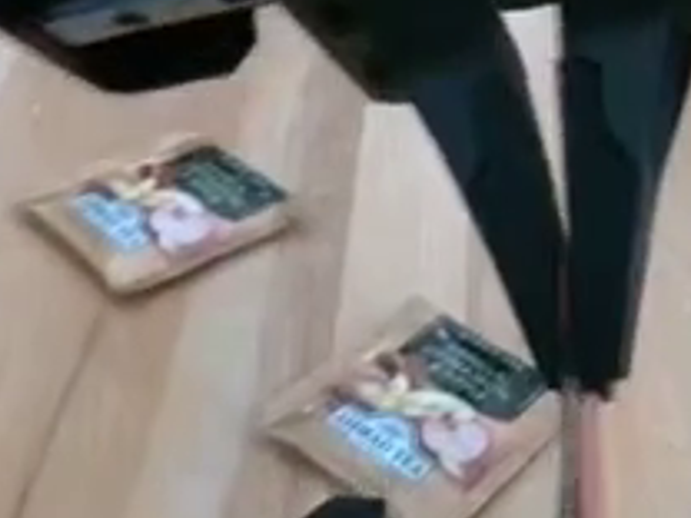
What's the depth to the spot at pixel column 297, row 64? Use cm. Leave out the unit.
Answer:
47.1
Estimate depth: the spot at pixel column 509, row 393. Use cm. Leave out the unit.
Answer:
32.3
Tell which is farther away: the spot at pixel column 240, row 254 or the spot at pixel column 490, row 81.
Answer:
spot at pixel column 240, row 254
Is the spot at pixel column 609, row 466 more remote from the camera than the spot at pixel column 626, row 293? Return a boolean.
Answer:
true
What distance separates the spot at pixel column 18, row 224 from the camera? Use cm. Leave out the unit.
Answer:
37.1
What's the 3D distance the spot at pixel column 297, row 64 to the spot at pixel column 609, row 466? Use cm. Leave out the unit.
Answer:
23.8
